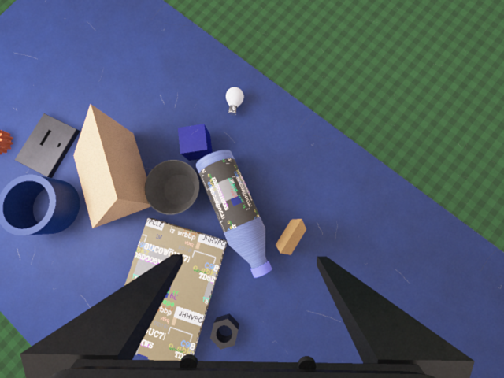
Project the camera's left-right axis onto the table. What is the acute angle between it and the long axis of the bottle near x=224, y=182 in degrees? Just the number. 66
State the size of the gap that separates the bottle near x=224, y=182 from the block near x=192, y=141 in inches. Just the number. 0.6
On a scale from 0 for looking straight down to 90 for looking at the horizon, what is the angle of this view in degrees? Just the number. 9
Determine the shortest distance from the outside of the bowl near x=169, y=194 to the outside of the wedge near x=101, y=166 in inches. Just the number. 0.2
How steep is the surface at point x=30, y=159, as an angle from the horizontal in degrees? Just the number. 0
